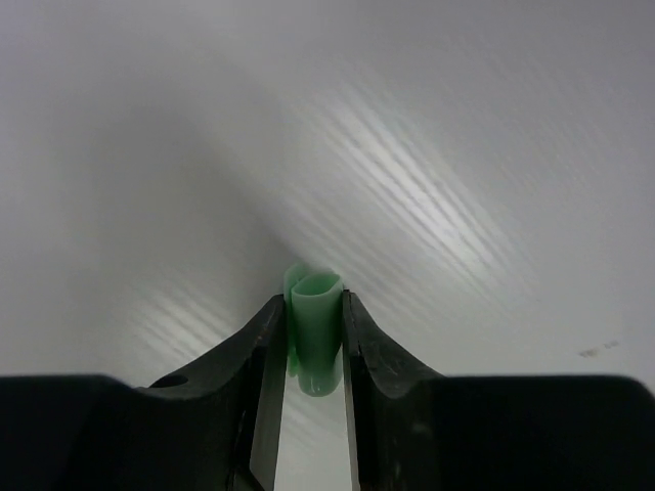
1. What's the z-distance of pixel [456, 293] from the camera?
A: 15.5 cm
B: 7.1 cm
A: 15.5 cm
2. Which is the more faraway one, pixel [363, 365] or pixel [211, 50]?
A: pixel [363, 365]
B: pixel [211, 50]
B: pixel [211, 50]
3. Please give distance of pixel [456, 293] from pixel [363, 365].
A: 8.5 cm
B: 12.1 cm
A: 8.5 cm
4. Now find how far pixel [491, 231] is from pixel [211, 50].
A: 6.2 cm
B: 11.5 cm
B: 11.5 cm
